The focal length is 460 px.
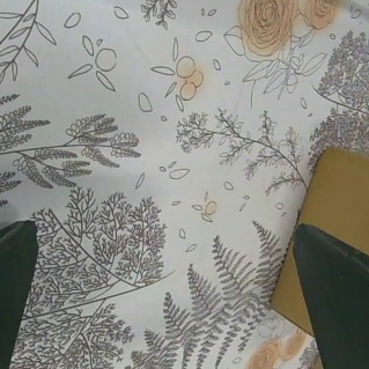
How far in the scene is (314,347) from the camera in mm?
380

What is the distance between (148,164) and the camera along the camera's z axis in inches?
7.20

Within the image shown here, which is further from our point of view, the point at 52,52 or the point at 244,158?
the point at 244,158

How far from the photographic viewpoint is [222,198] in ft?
0.735

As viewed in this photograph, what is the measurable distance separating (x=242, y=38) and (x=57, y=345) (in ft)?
0.490

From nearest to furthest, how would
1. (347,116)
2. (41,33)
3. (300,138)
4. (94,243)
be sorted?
(41,33), (94,243), (300,138), (347,116)

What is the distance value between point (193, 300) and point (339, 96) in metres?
0.141

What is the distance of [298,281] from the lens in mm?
282

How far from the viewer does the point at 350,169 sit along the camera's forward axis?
260mm

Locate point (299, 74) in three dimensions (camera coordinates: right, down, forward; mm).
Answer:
(58, -55, 229)

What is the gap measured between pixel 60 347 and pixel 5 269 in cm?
7.9

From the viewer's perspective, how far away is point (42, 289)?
17.0 centimetres

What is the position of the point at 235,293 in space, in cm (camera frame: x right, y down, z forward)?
(2.9, 6.3, 26.4)

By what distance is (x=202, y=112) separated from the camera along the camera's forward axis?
0.631 feet

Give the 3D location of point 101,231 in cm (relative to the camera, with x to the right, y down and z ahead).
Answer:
(-3.3, 1.9, 17.9)

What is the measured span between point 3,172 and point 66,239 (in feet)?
0.127

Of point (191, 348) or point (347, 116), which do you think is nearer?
point (191, 348)

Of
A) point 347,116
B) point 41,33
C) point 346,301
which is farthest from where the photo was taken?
point 347,116

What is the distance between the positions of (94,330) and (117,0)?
0.440 feet

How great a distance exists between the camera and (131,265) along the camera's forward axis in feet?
0.647

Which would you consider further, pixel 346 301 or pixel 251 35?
pixel 251 35

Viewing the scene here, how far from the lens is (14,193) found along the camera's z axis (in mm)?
148

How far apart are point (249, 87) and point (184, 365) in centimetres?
15.7
